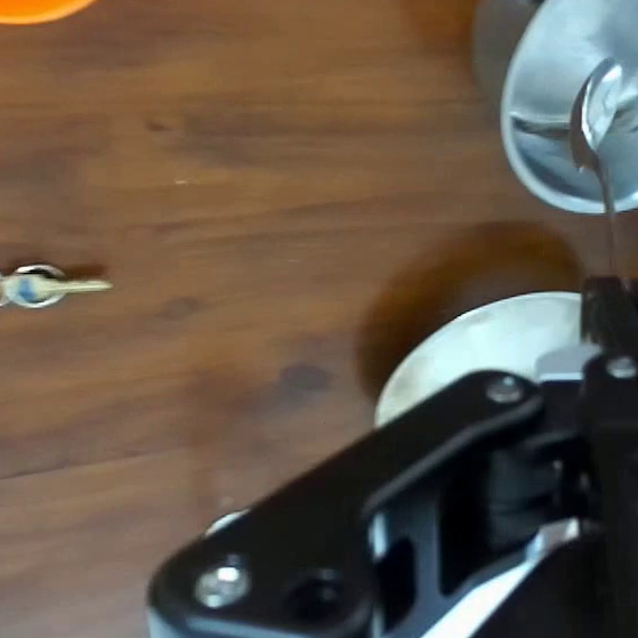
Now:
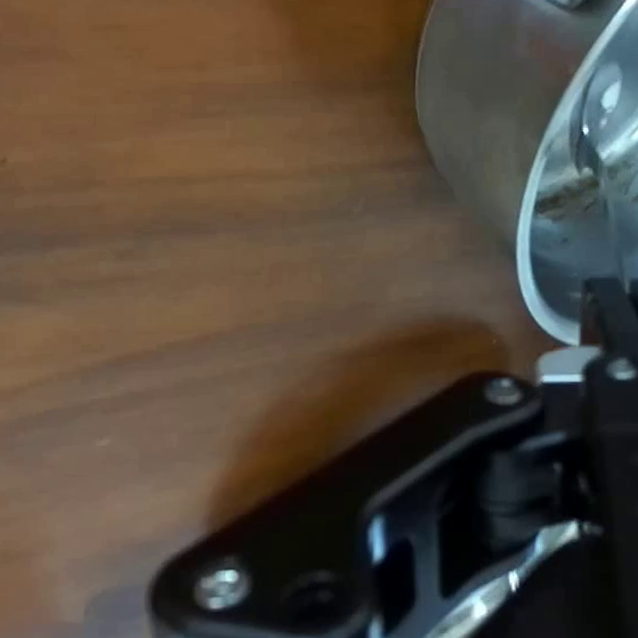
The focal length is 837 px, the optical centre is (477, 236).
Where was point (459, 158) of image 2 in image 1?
[490, 91]
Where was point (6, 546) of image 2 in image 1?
[242, 317]
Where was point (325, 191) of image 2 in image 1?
[423, 114]
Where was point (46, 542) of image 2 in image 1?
[262, 321]
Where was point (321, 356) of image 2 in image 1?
[425, 225]
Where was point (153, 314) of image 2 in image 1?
[324, 182]
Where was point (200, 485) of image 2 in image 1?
[351, 303]
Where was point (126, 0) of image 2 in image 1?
[312, 4]
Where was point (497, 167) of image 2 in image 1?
[500, 93]
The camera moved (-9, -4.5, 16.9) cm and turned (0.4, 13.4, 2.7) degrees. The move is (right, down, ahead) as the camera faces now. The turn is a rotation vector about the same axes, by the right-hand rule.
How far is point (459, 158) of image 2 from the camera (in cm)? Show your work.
In image 1: (490, 91)
Lens distortion: small
With the camera's turn undone = (490, 91) rotated by (-0.4, -13.4, -2.7) degrees = (284, 98)
Disparity in x = 284 - 459 = -175 px
Pixels from centre = 284 - 477 = -193 px
Depth = (focal length * move right - pixels from centre * move ahead) / disparity = (837 * (-9) - (-193) * 16.9) / (-175) = (-7533 - (-3261.7)) / (-175) = -4271.3 / (-175) = 24.4 cm
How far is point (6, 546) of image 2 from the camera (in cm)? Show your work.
In image 1: (242, 317)
Lens distortion: small
With the camera's turn undone = (242, 317) rotated by (-0.4, -13.4, -2.7) degrees = (16, 348)
Disparity in y = 348 - 546 = -198 px
Pixels from centre = 348 - 236 = 112 px
Depth = (focal length * move down - pixels from centre * move ahead) / disparity = (837 * (-4.5) - 112 * 16.9) / (-198) = (-3766.5 - 1892.8) / (-198) = -5659.3 / (-198) = 28.6 cm
